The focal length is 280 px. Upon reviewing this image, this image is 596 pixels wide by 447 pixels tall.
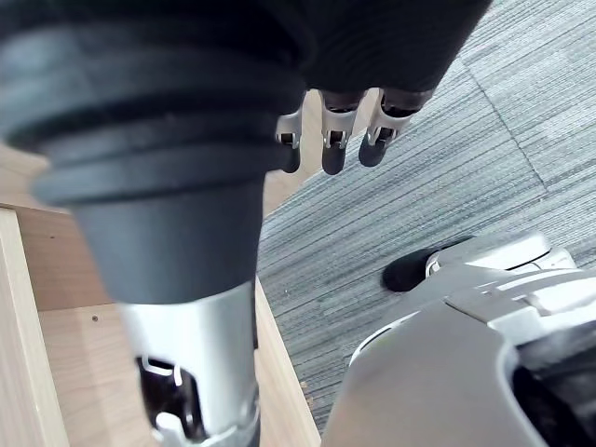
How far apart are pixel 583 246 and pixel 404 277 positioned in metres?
0.291

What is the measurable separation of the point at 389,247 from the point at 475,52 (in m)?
0.415

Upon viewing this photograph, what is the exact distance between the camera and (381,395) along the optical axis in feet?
0.326

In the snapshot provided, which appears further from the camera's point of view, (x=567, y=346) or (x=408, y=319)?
(x=408, y=319)

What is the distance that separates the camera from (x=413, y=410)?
82 mm

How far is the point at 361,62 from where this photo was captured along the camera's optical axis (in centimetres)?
7.2

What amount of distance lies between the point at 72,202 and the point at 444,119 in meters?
0.652

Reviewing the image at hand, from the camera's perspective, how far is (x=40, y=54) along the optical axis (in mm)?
38

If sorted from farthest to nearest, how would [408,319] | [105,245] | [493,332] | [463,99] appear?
[463,99], [408,319], [493,332], [105,245]

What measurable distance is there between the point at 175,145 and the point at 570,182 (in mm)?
664

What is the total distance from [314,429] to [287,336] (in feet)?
0.638

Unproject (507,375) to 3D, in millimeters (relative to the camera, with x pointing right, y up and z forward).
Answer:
(60, -39, 76)

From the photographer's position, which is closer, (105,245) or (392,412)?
(105,245)

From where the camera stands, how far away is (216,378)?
5.5 centimetres

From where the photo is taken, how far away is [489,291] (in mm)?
128

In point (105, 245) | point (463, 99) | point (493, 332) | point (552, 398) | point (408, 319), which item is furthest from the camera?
point (463, 99)

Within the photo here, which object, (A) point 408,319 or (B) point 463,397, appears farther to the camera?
(A) point 408,319

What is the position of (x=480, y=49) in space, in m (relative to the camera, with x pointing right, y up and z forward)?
(0.371, 0.362, 0.537)

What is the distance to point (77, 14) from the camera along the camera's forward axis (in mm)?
36

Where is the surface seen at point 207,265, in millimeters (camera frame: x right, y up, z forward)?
(-15, -6, 52)

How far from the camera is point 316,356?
61.5 cm

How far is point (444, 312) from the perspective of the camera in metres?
0.128

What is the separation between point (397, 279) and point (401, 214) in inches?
5.23
